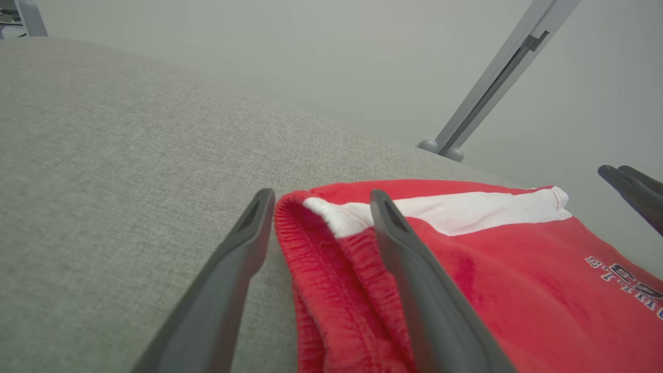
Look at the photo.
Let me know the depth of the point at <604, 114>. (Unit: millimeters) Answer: Its depth is about 483 mm.
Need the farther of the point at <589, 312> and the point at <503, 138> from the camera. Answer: The point at <503, 138>.
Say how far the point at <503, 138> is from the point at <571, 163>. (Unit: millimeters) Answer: About 175 mm apart.
